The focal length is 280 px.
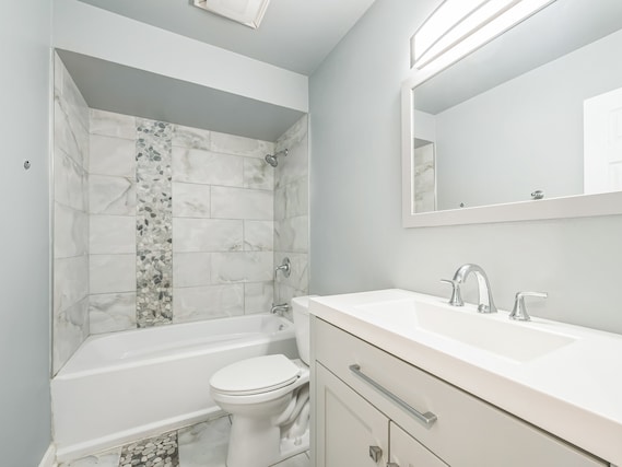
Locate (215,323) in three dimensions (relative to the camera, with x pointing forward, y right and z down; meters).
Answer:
(2.45, -0.83, 0.78)

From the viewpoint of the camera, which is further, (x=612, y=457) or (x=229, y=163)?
(x=229, y=163)

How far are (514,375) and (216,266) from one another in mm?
2436

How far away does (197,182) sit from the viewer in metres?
2.50

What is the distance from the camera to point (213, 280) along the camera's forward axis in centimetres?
254

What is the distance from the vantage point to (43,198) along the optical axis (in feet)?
4.53

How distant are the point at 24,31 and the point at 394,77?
164cm

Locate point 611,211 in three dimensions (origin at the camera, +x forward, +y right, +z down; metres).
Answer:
(0.66, 0.75, -0.05)

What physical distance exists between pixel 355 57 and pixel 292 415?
207 cm

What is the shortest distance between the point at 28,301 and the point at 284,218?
1732 mm

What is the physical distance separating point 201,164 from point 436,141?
2039mm

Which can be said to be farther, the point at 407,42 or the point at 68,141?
the point at 68,141

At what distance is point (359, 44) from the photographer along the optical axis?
1614 millimetres

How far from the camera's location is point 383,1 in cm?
143

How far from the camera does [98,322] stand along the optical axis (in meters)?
2.15

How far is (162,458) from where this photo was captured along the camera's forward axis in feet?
4.74

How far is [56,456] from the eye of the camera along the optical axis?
1433 millimetres

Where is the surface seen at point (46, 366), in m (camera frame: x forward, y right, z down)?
(1.40, -1.30, 0.65)

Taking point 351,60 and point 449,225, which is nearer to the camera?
point 449,225

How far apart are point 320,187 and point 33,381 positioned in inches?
71.1

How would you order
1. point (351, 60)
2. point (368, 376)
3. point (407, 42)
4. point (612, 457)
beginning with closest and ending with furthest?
1. point (612, 457)
2. point (368, 376)
3. point (407, 42)
4. point (351, 60)

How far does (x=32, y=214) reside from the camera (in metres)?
1.26

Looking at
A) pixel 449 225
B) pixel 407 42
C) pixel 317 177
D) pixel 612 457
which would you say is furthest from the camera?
pixel 317 177
